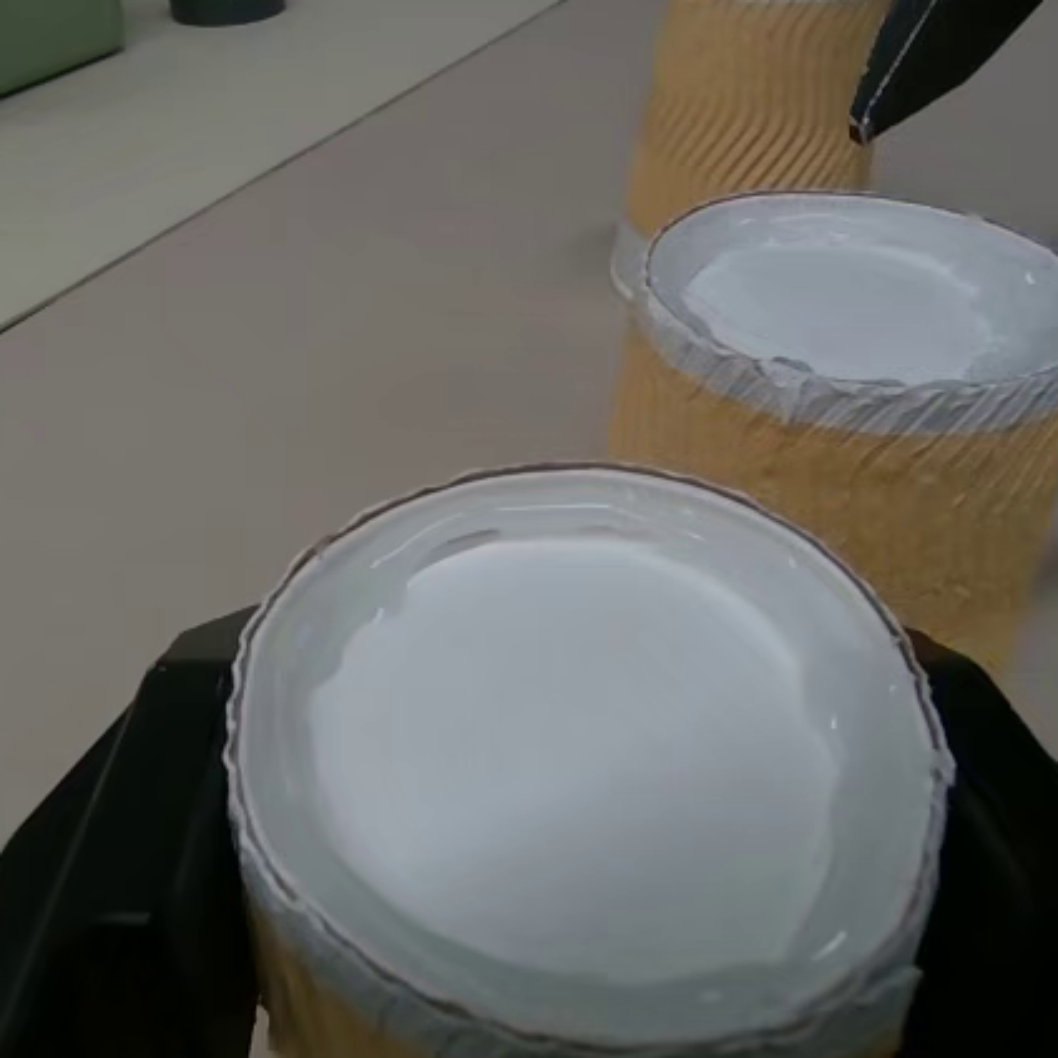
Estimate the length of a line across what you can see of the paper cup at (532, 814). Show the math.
Real span ≈ 4.4 cm
Edges: (232, 817), (941, 812)
Apparent span = √((941 - 232)² + (817 - 812)²) = 709 px
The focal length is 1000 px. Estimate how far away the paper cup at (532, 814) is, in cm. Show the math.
Depth = focal length × real span / apparent span = 1000 × 4.4 / 709 = 6.2 cm
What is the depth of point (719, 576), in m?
0.07
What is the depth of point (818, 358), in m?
0.11
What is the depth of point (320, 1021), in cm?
6.1
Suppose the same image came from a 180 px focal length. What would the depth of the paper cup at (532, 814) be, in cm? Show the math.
Depth = focal length × real span / apparent span = 180 × 4.4 / 709 = 1.1 cm
